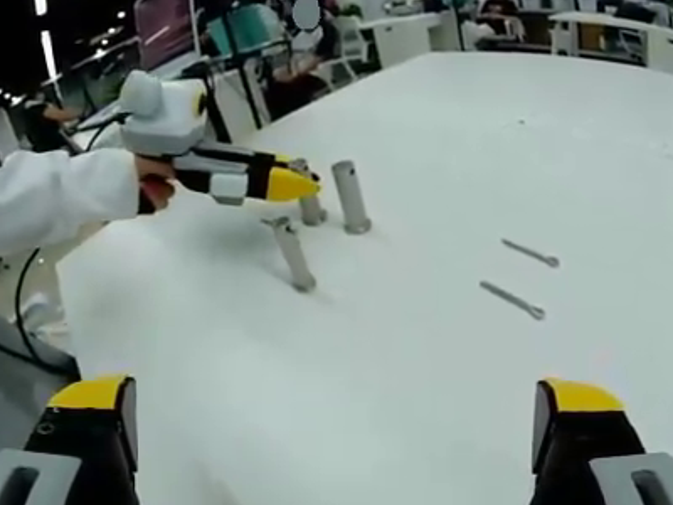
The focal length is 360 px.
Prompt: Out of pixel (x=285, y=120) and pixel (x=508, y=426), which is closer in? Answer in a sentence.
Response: Of pixel (x=285, y=120) and pixel (x=508, y=426), nearest the camera position is pixel (x=508, y=426).

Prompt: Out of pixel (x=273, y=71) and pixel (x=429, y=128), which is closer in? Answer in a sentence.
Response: Of pixel (x=273, y=71) and pixel (x=429, y=128), nearest the camera position is pixel (x=429, y=128).

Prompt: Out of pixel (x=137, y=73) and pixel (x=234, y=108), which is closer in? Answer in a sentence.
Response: Of pixel (x=137, y=73) and pixel (x=234, y=108), nearest the camera position is pixel (x=137, y=73).

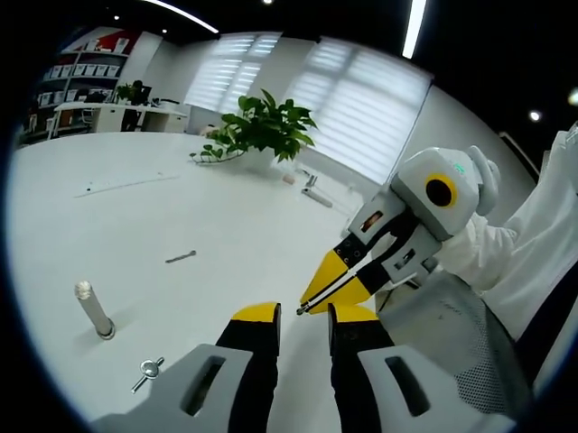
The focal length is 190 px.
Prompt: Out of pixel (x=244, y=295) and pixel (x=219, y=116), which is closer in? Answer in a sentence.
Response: Of pixel (x=244, y=295) and pixel (x=219, y=116), nearest the camera position is pixel (x=244, y=295).

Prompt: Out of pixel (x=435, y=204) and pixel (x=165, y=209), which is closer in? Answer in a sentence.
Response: Of pixel (x=435, y=204) and pixel (x=165, y=209), nearest the camera position is pixel (x=435, y=204).

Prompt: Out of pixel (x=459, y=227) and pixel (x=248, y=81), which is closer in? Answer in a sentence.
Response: Of pixel (x=459, y=227) and pixel (x=248, y=81), nearest the camera position is pixel (x=459, y=227).

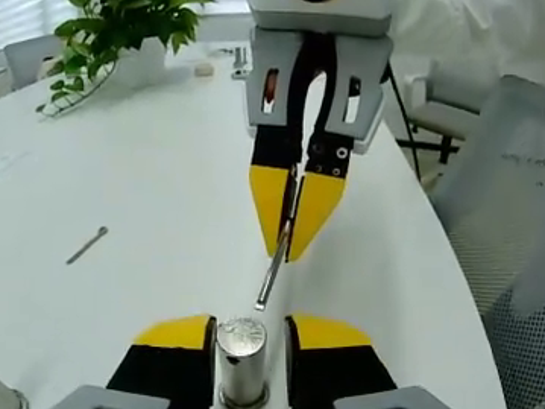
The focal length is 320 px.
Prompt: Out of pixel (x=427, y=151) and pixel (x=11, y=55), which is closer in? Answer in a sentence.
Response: Of pixel (x=427, y=151) and pixel (x=11, y=55), nearest the camera position is pixel (x=11, y=55).

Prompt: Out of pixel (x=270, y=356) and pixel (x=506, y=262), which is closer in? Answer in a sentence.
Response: Of pixel (x=270, y=356) and pixel (x=506, y=262), nearest the camera position is pixel (x=270, y=356).

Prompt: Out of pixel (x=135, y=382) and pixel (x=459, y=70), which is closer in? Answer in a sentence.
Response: Of pixel (x=135, y=382) and pixel (x=459, y=70), nearest the camera position is pixel (x=135, y=382).

